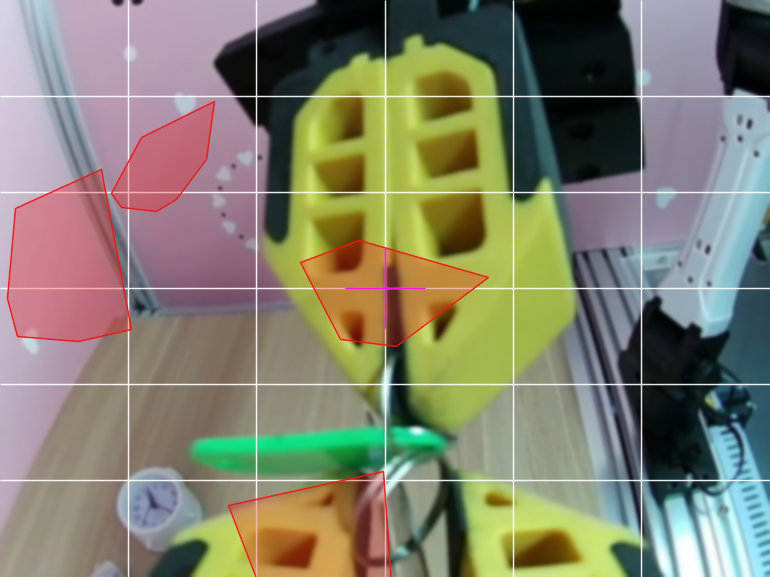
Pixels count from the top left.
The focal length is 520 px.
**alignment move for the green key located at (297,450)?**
Left 20 mm, up 20 mm.

